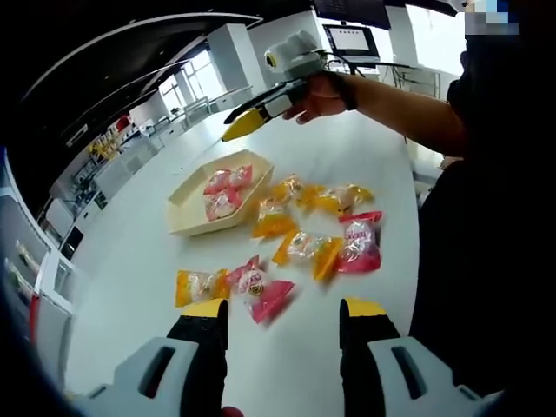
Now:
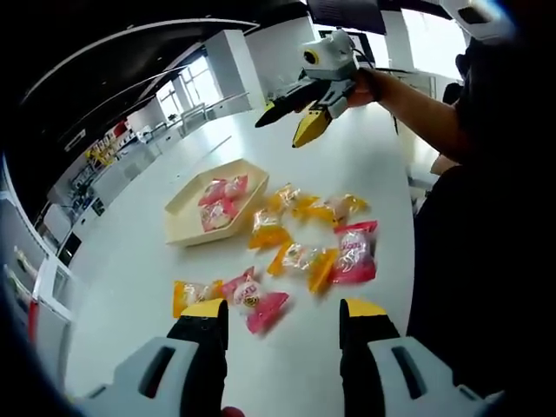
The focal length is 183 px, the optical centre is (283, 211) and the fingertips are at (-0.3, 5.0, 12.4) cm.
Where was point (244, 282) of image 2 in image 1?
[248, 270]
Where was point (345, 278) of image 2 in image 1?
[350, 267]
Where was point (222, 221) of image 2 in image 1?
[227, 210]
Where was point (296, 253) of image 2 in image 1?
[302, 242]
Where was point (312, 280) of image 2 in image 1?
[317, 269]
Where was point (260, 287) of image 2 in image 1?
[265, 275]
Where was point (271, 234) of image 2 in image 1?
[276, 223]
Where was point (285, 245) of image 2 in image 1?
[290, 234]
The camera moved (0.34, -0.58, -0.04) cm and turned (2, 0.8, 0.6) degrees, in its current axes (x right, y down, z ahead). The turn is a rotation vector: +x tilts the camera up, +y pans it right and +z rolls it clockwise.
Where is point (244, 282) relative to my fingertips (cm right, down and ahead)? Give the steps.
Same point in image 1: (248, 270)
Lens distortion: small
Corrected for the turn = (248, 270) rotated by (-2, -0.8, -0.6) degrees = (246, 278)
Disparity in y = 278 - 282 = -4 px, too small to triangulate
Depth by eye ~ 17.1 cm
Right of the camera ~ -3.9 cm
Down from the camera ~ 7.1 cm
Offset = (right, down, depth) - fingertips = (-3.9, 7.1, 17.1) - (-0.3, 5.0, 12.4) = (-3.6, 2.1, 4.7) cm
If I closed now, would that point be between the fingertips? no
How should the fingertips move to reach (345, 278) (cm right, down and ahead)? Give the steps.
Same point in image 1: (350, 267)
Lens distortion: small
Corrected for the turn = (350, 267) rotated by (-2, -0.8, -0.6) degrees = (348, 273)
Disparity in y = 273 - 278 = -5 px, too small to triangulate
Depth by eye ~ 16.1 cm
Right of the camera ~ 5.9 cm
Down from the camera ~ 6.4 cm
Offset = (right, down, depth) - fingertips = (5.9, 6.4, 16.1) - (-0.3, 5.0, 12.4) = (6.2, 1.4, 3.7) cm
If I closed now, would that point be between the fingertips? no
